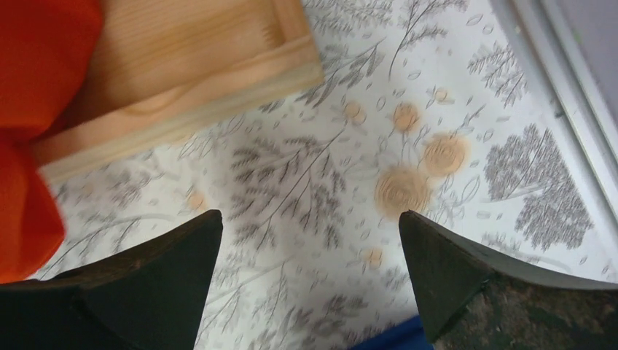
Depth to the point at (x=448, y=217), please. 228 mm
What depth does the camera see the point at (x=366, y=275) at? 235 mm
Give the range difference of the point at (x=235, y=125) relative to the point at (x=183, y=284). 135 mm
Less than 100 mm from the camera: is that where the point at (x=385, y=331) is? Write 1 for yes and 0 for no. 0
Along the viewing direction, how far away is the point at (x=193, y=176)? 245 mm
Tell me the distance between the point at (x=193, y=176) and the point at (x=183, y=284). 152 mm
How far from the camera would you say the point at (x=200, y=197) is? 245 mm
